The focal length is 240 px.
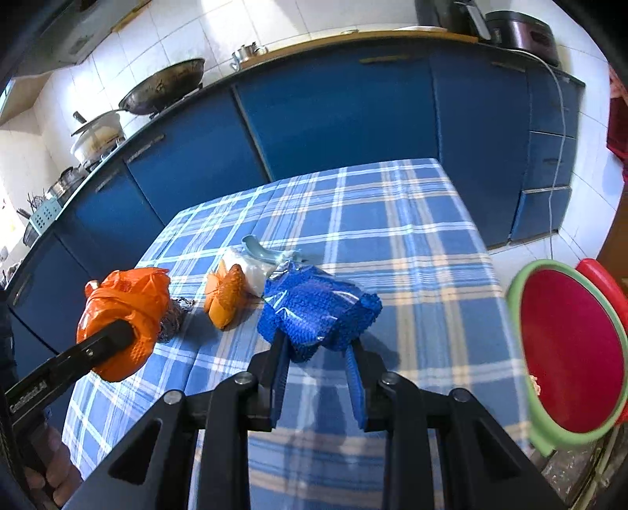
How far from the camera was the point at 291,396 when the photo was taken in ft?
0.51

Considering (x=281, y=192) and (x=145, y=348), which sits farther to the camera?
(x=281, y=192)

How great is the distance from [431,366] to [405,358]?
20 millimetres

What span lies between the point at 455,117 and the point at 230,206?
0.60 metres

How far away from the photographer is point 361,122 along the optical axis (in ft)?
1.58

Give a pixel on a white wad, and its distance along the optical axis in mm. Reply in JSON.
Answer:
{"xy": [251, 271], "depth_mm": 210}

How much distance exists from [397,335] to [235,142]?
555 mm

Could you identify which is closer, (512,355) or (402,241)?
(512,355)

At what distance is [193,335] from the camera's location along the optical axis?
21.9cm

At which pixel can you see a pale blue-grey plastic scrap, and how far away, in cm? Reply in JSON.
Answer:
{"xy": [261, 251], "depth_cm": 25.9}

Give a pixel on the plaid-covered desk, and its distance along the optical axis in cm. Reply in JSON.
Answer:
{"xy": [412, 235], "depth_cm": 22.6}

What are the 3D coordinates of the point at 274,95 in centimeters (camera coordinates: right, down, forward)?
(-8.9, -39.4, 42.6)

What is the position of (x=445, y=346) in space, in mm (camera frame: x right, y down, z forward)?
(92, 52, 146)

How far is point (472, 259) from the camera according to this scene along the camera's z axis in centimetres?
18.4

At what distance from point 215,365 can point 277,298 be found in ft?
0.41

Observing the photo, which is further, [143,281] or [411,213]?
[411,213]

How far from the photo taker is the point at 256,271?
212mm

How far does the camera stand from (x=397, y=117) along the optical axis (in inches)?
18.44

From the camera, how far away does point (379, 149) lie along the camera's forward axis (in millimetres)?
531

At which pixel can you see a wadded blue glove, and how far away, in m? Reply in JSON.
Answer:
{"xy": [318, 310], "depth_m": 0.099}

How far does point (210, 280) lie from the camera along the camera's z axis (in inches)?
9.18
